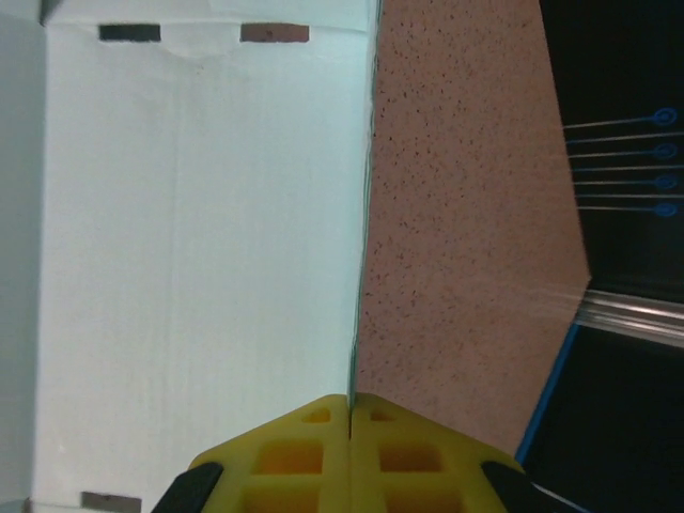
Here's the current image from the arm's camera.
the panel at (204, 268) depth estimate:
6.9 inches.
closer to viewer pixel (431, 42) vs pixel (511, 161):
Pixel (431, 42).
depth to pixel (486, 404):
15.4 inches.
pixel (374, 166) z-depth:
9.5 inches.
pixel (222, 467) z-depth:
2.4 inches.
